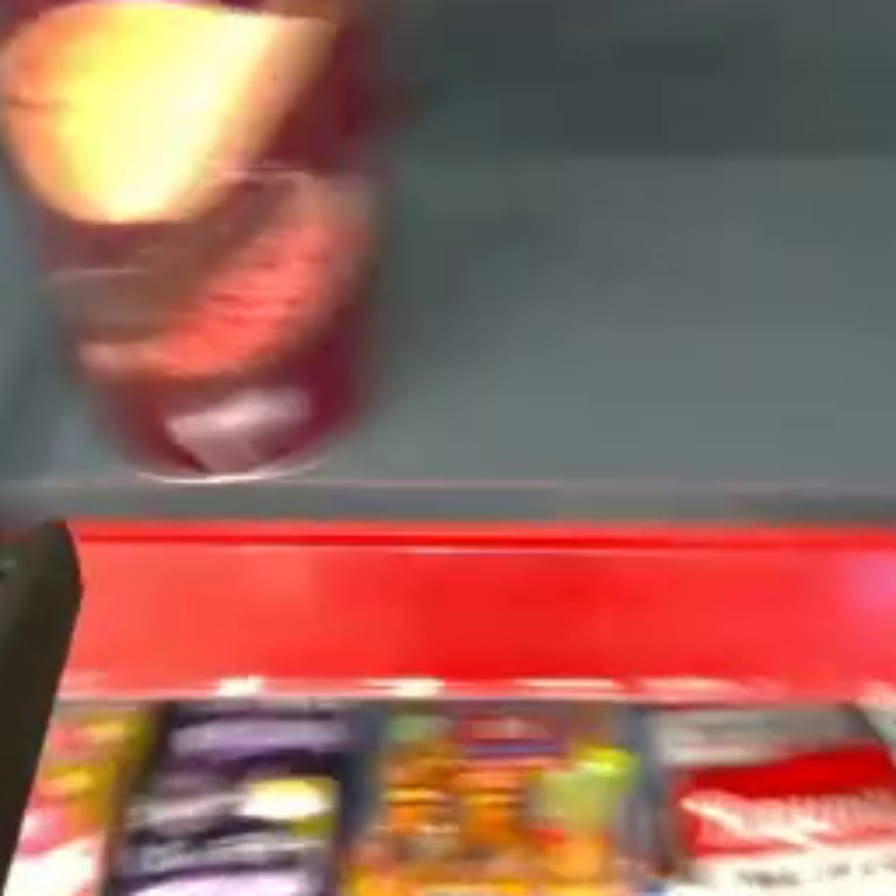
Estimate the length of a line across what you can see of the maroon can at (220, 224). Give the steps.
Real size ≈ 6.4 cm
Opposite edges: (40, 224), (376, 224)
Size in the image = 376 - 40 = 336 px
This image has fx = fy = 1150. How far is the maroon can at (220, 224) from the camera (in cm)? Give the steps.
Depth = focal length * real size / size in the image = 1150 * 6.4 / 336 = 21.9 cm
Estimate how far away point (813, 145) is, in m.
0.34
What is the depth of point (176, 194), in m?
0.20
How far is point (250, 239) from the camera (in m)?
0.21
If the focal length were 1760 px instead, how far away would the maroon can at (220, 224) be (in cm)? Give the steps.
Depth = focal length * real size / size in the image = 1760 * 6.4 / 336 = 33.5 cm
